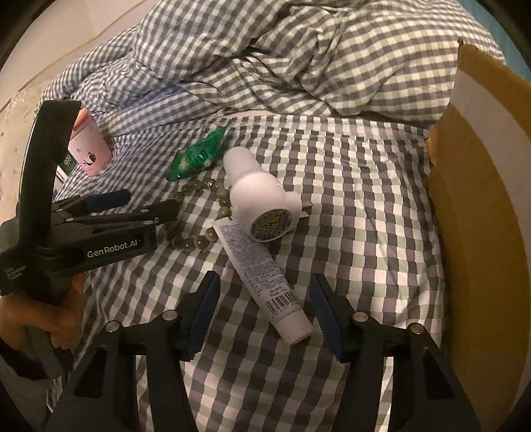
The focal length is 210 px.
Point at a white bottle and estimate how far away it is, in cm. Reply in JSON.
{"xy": [266, 212], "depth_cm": 13.1}
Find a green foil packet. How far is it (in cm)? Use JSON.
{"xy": [190, 161], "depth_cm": 20.7}
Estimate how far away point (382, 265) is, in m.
0.128
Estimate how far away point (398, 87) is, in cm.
15.5
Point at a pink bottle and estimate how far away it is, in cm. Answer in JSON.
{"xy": [96, 158], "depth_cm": 30.1}
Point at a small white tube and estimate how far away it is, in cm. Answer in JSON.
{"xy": [261, 275], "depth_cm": 13.3}
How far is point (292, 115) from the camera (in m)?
0.255
